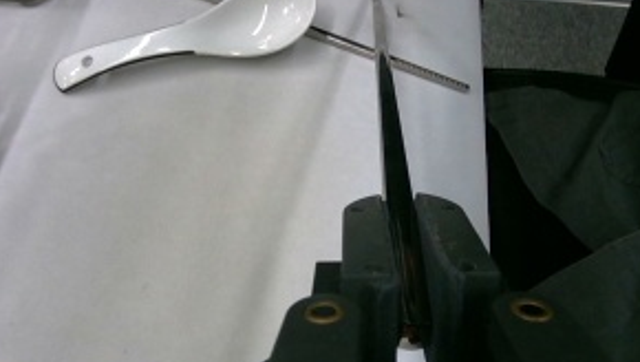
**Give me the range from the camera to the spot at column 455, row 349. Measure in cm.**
Roughly 7.5 cm.

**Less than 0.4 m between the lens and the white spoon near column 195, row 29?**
yes

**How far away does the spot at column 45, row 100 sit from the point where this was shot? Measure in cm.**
It's roughly 24.8 cm from the lens.

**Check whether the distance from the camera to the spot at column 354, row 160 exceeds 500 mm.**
no

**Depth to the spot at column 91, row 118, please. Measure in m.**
The depth is 0.242 m.

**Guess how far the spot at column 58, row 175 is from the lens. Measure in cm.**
22.8 cm.

